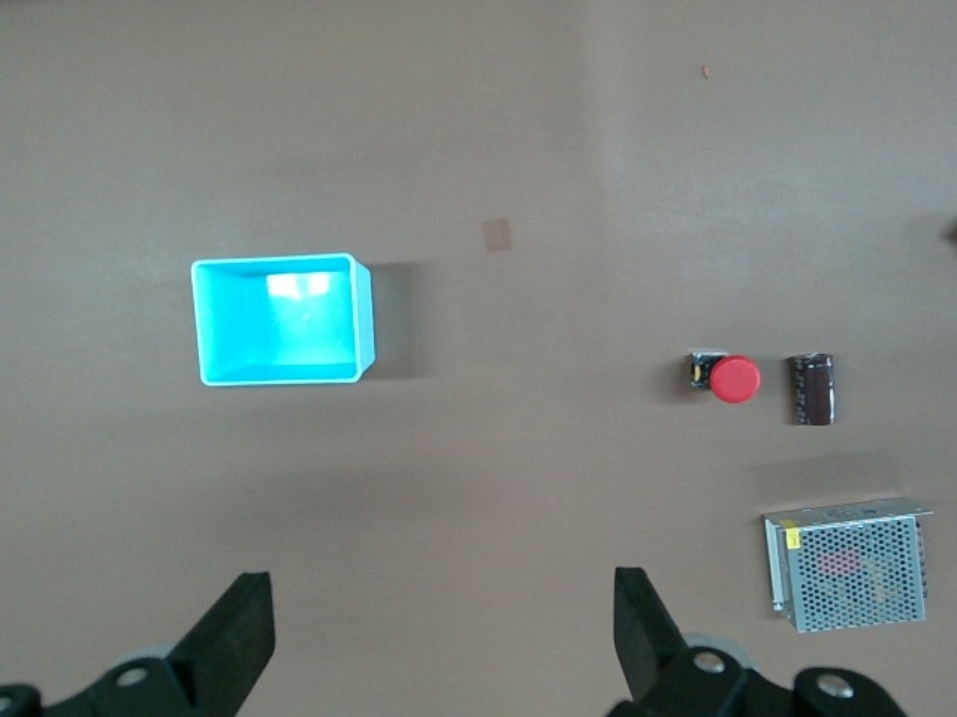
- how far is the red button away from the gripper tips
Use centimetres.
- approximately 36.7 cm
